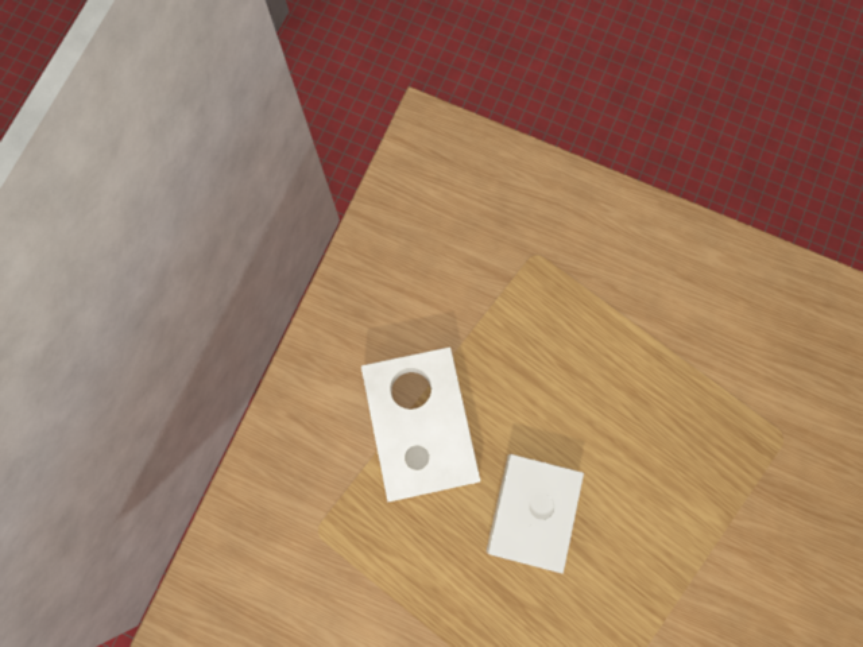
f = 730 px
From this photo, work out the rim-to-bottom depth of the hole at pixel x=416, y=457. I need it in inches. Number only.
1

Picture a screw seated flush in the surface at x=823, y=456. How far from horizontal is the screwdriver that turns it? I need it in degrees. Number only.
90

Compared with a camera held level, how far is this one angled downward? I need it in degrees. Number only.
78

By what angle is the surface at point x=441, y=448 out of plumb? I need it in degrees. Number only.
90

